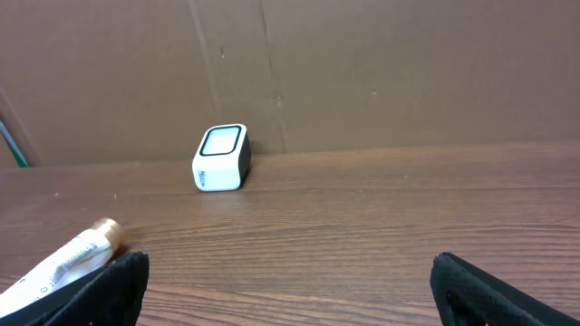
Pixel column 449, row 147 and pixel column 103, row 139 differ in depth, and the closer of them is pixel column 449, row 147.
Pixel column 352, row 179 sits 20.0 in from the camera.
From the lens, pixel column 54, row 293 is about 2.6 in away.
